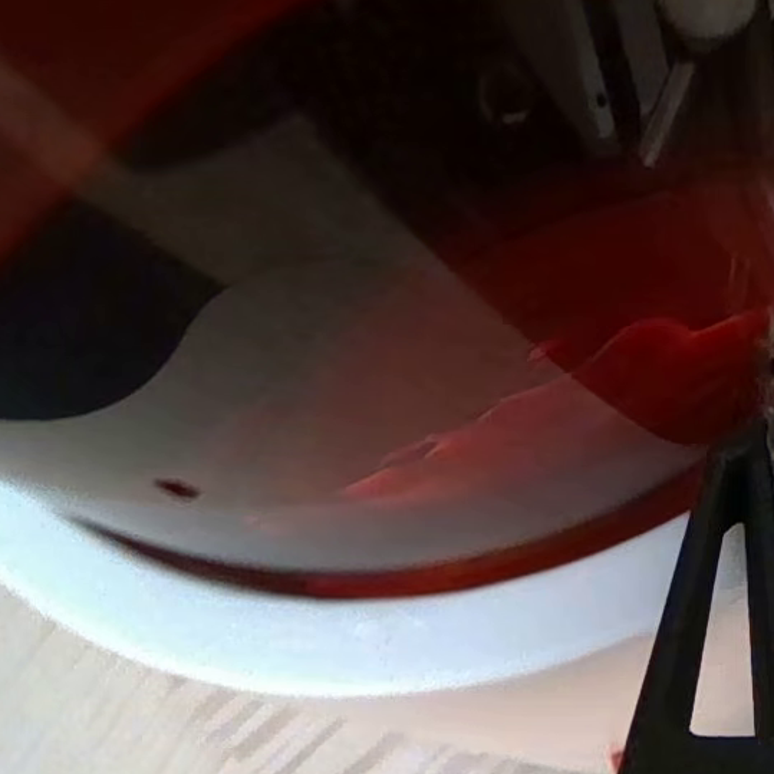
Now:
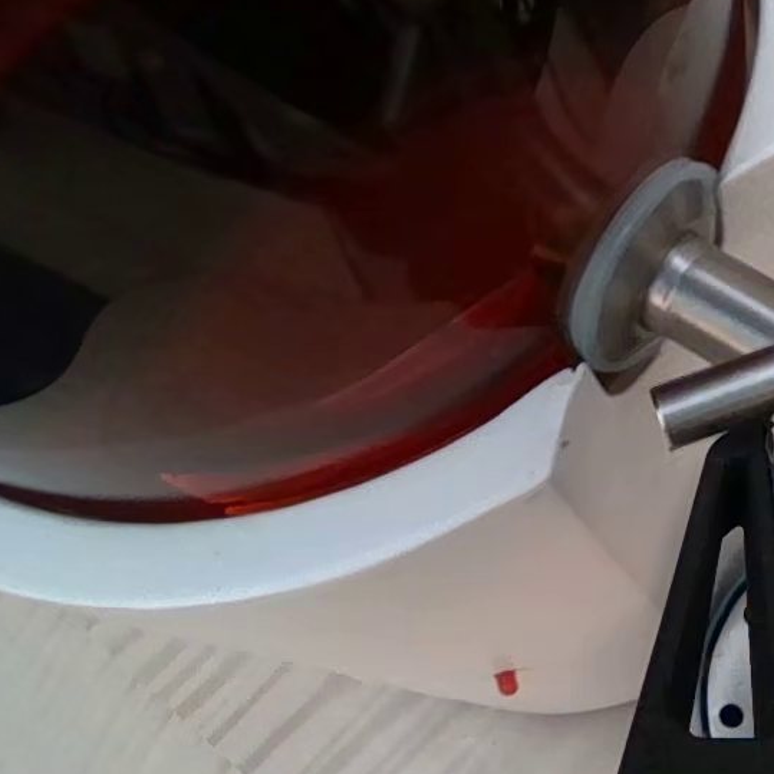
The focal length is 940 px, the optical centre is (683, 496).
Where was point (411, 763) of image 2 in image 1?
out of view
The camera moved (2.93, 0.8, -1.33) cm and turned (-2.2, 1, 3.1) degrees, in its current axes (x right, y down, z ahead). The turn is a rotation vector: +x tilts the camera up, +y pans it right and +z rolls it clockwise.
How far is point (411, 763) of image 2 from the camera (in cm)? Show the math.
In image 1: out of view, so can't triangulate
Estimated depth ~ 36.5 cm
